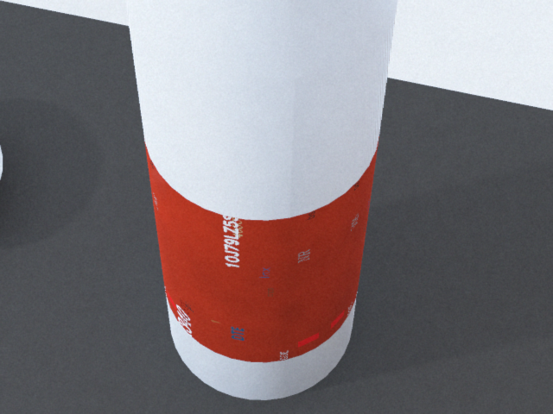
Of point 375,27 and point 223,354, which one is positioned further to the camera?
point 223,354

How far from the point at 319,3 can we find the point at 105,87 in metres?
0.32

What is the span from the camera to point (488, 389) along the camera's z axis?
55.5 cm

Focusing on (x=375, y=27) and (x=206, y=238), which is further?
(x=206, y=238)

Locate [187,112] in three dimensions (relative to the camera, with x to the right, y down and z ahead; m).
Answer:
(-0.028, -0.030, 0.380)

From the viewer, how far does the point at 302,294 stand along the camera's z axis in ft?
1.55

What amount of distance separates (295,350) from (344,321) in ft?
0.09

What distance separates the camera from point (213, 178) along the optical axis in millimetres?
405

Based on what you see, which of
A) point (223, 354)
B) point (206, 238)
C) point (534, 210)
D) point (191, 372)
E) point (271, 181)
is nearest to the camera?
point (271, 181)

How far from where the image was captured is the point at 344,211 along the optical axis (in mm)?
439

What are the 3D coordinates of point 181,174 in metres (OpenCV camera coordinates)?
(-0.033, -0.011, 0.415)

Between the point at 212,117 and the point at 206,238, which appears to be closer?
the point at 212,117

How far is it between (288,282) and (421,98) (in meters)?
0.22

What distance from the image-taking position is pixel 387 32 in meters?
0.38

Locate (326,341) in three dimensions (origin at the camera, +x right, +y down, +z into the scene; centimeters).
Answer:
(2.2, 5.9, 52.4)

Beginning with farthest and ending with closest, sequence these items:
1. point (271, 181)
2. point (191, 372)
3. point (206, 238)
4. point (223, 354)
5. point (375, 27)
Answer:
point (191, 372) > point (223, 354) > point (206, 238) > point (271, 181) > point (375, 27)

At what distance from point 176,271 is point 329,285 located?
0.204 ft

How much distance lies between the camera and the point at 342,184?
0.42 meters

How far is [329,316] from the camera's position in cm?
50.6

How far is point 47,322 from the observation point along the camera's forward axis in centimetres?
57.2

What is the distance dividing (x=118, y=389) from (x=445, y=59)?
1201mm

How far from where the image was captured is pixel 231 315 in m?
0.48

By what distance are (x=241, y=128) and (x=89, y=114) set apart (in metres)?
0.28
